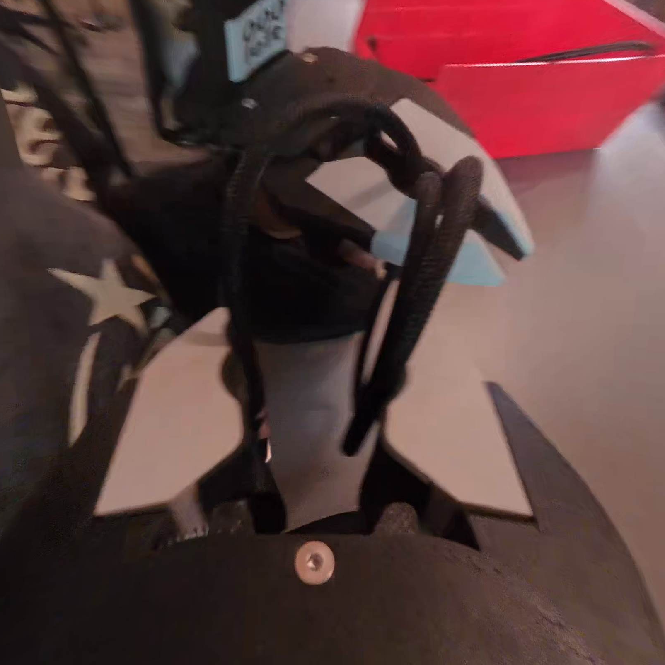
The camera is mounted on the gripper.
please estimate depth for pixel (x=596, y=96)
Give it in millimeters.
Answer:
355 millimeters.
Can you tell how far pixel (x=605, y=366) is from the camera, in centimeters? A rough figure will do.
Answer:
28 centimeters.
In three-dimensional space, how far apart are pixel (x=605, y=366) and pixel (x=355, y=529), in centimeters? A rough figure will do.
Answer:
24 centimeters.
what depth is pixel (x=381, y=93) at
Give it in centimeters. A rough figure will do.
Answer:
16 centimeters.
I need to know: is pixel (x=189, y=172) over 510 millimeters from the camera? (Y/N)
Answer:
N.
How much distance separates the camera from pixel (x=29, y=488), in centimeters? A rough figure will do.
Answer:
13 centimeters.
